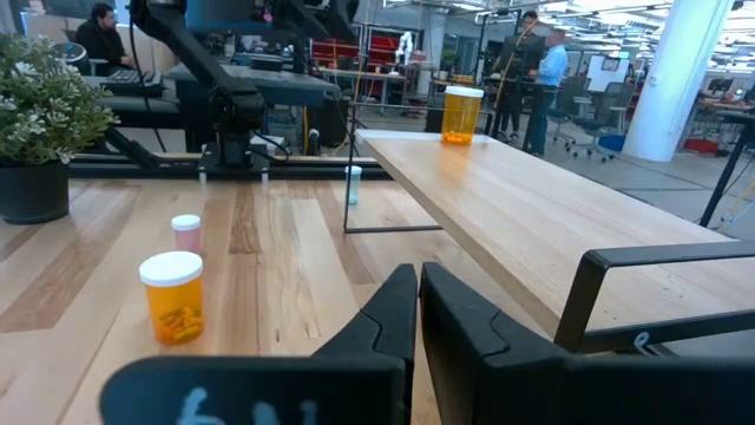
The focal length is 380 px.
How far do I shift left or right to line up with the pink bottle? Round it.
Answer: Left 8 inches
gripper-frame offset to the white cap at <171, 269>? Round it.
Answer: Left 7 inches, down 4 inches and forward 7 inches
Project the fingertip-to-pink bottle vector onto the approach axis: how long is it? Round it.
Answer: 10 inches
